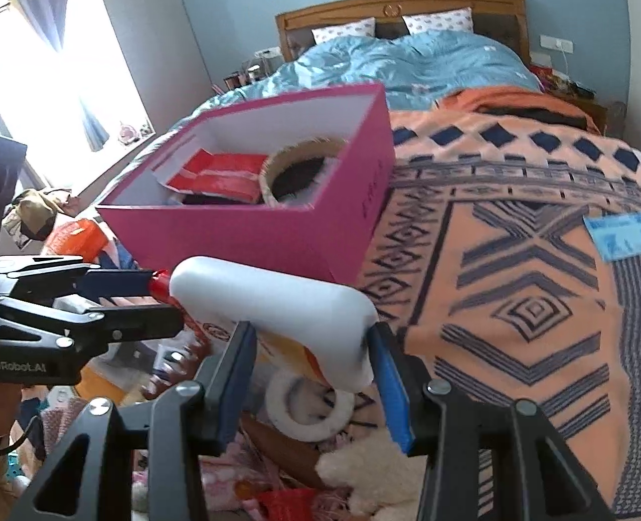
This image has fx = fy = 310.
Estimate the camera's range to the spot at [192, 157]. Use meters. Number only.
0.42

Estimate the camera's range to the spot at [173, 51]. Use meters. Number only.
2.05

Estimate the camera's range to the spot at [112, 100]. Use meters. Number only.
1.90

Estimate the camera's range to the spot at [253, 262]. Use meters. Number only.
0.24

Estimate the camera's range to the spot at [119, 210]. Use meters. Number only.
0.26

